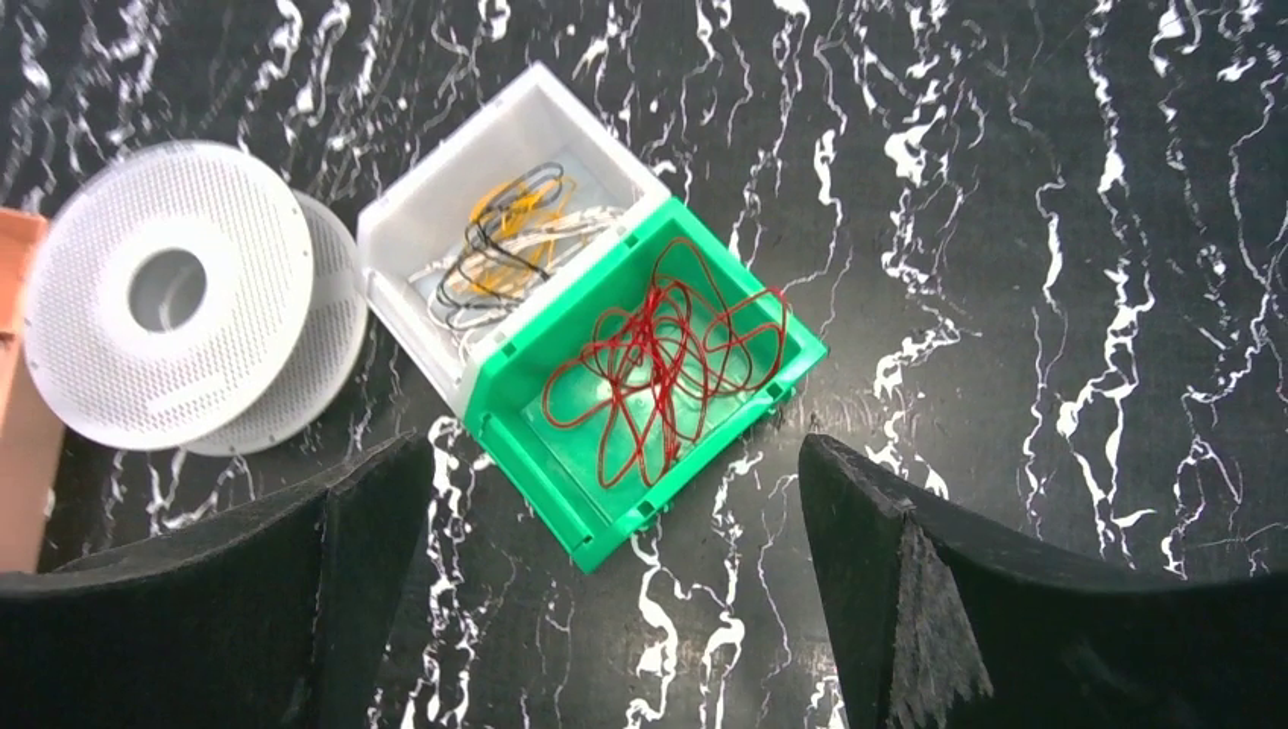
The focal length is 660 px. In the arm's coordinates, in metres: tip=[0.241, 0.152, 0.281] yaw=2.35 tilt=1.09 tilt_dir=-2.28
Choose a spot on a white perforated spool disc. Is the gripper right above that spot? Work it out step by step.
White perforated spool disc: pixel (181, 220)
Where the gripper would land: (686, 484)
Offset right in the image ≈ -0.317 m
Offset up in the image ≈ 0.170 m
Image right, in the arm's axes = (cos(yaw), sin(yaw)) = (cos(2.35), sin(2.35)) = (-0.703, 0.711)
Image up, in the arm's axes = (-sin(yaw), cos(yaw)) = (-0.711, -0.703)
Move = offset right × image right + offset up × image up = -0.317 × (-0.703, 0.711) + 0.170 × (-0.711, -0.703) = (0.102, -0.345) m
Target = tip + move = (0.241, 0.152) + (0.102, -0.345) = (0.343, -0.193) m
Distance to move = √(0.102² + (-0.345)²) = 0.360 m
Lined up (within 0.02 m)? 0.360 ≥ 0.02, so no
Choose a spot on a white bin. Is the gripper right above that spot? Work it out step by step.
White bin: pixel (533, 128)
Where the gripper would land: (686, 484)
Offset right in the image ≈ -0.093 m
Offset up in the image ≈ 0.224 m
Image right, in the arm's axes = (cos(yaw), sin(yaw)) = (cos(2.35), sin(2.35)) = (-0.703, 0.711)
Image up, in the arm's axes = (-sin(yaw), cos(yaw)) = (-0.711, -0.703)
Move = offset right × image right + offset up × image up = -0.093 × (-0.703, 0.711) + 0.224 × (-0.711, -0.703) = (-0.094, -0.224) m
Target = tip + move = (0.241, 0.152) + (-0.094, -0.224) = (0.147, -0.072) m
Distance to move = √((-0.094)² + (-0.224)²) = 0.243 m
Lined up (within 0.02 m)? 0.243 ≥ 0.02, so no
